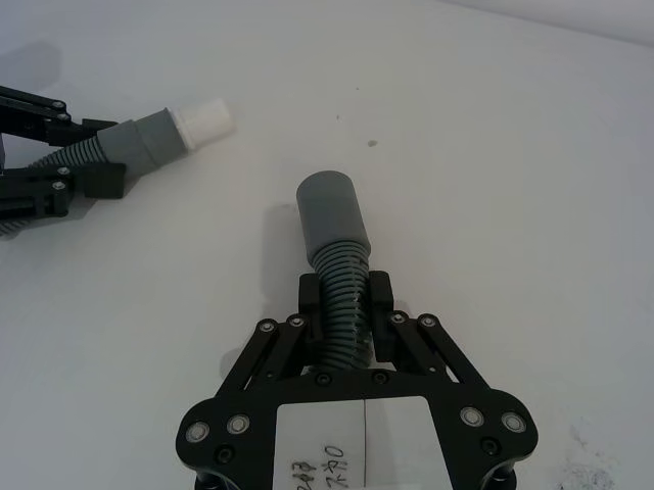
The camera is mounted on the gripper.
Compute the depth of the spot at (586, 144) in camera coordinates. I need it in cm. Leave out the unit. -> 20.2
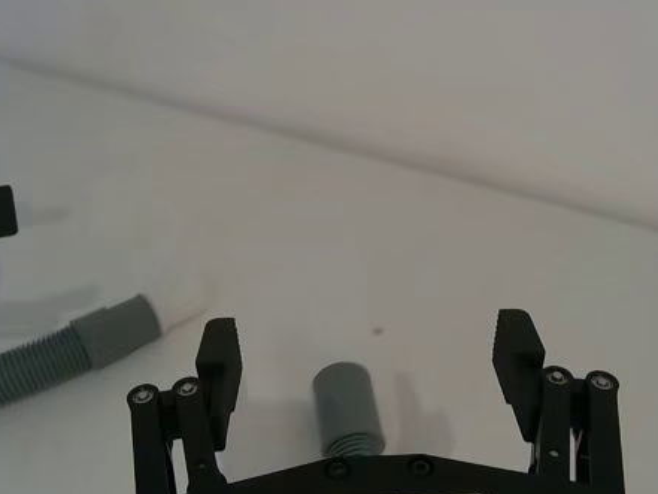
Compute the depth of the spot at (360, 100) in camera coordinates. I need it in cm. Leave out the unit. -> 43.6
